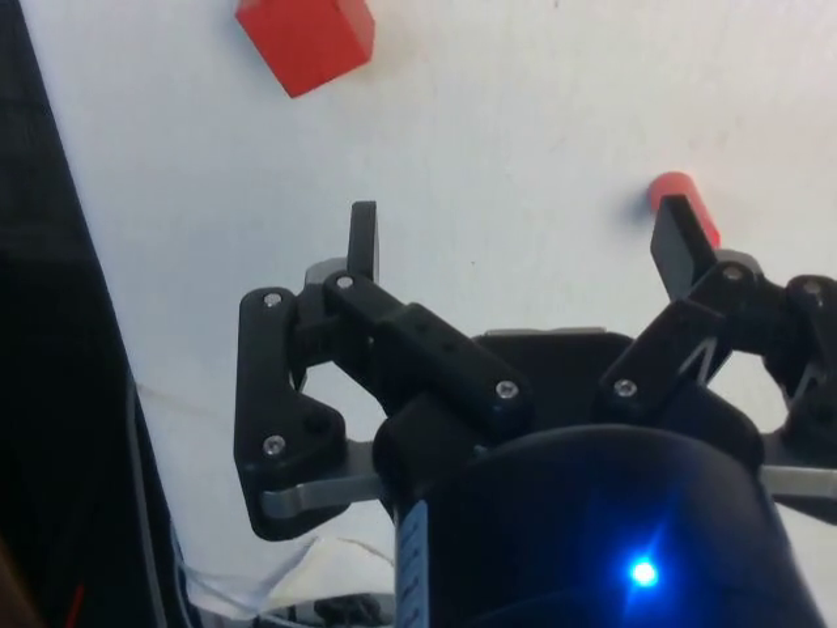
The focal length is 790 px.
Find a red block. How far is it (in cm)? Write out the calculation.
Location: (305, 39)
Opposite edges: (256, 49), (373, 49)
Apparent size = 373 − 256 = 117 px
Actual size ≈ 5.8 cm
Depth = focal length × actual size ÷ apparent size = 790 × 5.8 ÷ 117 = 39.2 cm
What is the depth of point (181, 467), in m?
0.704
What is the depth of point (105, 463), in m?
1.197
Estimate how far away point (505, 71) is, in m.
0.461
